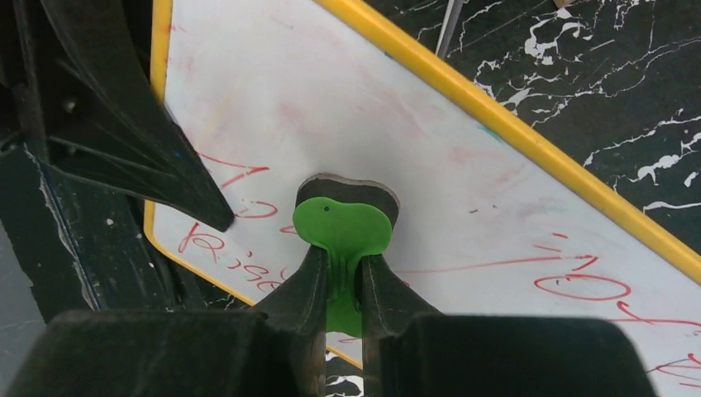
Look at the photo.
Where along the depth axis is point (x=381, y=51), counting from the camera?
0.097 m

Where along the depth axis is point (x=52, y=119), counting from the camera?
0.132 m

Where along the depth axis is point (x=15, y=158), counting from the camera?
0.311 m

